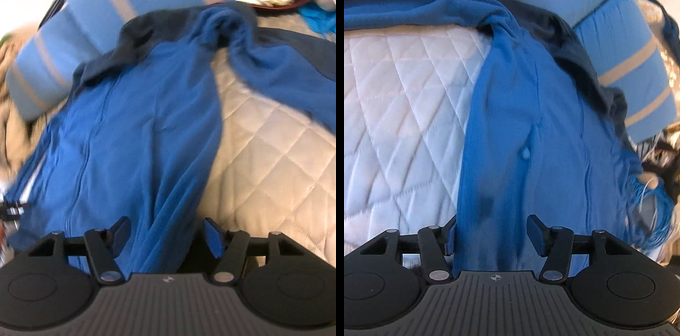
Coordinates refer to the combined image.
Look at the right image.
> Work out how far the light blue striped pillow at pixel [626, 64] is from the camera's viewpoint. Answer in a sentence.
As far as I can tell, the light blue striped pillow at pixel [626, 64] is 0.463m from the camera.
> Is the white quilted bed at pixel [375, 116] nearer to the camera than the blue fleece jacket at pixel [522, 124], or the other way round? Answer in a sentence.
In the comparison between the blue fleece jacket at pixel [522, 124] and the white quilted bed at pixel [375, 116], the closer to the camera is the white quilted bed.
> Estimate the camera's range to pixel [403, 105]. Answer in a sentence.
As far as I can tell, pixel [403, 105] is 0.143m from the camera.
> camera to pixel [634, 212] distance pls
Answer in a sentence.
As far as I can tell, pixel [634, 212] is 0.589m from the camera.
